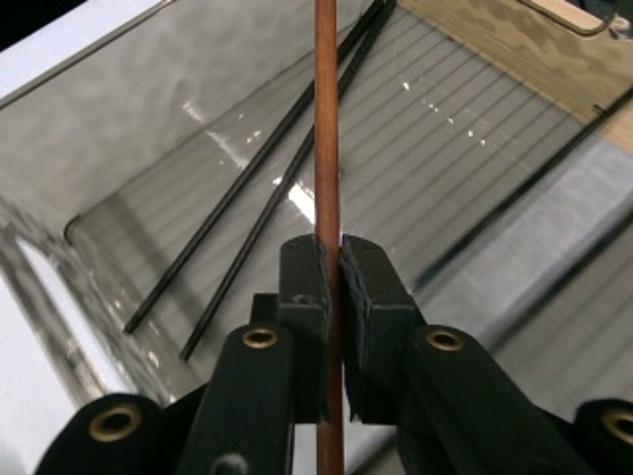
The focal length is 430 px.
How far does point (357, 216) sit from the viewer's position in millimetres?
214

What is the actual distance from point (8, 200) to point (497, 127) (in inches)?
9.35

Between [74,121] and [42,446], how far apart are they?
0.142 m

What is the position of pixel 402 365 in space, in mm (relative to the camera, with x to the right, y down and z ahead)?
(15, 22, 75)

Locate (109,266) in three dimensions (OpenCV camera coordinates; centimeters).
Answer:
(-10.4, 1.4, 20.8)

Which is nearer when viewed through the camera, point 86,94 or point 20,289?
point 20,289

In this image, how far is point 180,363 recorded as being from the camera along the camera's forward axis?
0.188m

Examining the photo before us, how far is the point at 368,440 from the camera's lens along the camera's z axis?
169mm

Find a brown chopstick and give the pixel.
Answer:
[325,119]

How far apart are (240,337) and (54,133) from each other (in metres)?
0.162

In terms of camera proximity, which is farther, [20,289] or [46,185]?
[46,185]

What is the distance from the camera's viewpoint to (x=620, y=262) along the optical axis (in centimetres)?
19.9

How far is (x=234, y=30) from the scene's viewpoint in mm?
212

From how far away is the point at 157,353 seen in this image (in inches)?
7.48

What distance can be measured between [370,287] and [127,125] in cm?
17.3

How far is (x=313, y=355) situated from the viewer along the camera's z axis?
7.6 cm

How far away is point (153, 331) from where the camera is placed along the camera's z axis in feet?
0.637

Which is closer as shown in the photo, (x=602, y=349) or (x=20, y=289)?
(x=20, y=289)
